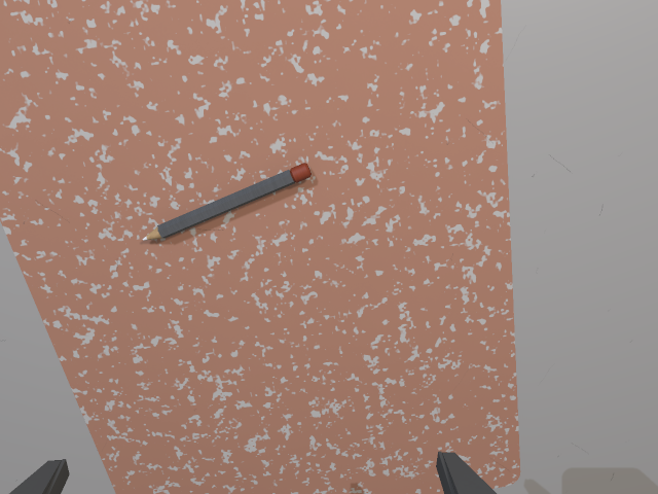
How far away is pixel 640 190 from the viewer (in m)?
0.288

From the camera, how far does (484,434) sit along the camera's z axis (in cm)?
34.2

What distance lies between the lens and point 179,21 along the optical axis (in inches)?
9.47

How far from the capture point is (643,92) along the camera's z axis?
0.268 metres

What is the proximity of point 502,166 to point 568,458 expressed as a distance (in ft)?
0.658

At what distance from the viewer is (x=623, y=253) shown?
0.301 metres

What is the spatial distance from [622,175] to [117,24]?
25.2 cm

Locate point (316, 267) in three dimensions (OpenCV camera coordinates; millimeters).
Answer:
(-7, 11, 291)

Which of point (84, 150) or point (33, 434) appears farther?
point (33, 434)

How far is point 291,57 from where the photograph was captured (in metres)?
0.250

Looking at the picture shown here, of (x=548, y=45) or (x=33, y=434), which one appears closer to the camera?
(x=548, y=45)

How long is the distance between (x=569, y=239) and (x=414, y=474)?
0.173 meters

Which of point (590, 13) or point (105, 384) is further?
point (105, 384)

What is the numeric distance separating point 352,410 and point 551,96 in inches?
7.92

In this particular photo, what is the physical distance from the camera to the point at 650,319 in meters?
0.318

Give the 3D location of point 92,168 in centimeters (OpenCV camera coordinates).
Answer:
(-11.4, -3.8, 26.2)

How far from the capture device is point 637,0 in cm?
25.2

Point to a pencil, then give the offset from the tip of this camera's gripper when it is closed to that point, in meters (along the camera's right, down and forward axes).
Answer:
[230,202], offset (-0.028, -0.078, 0.123)
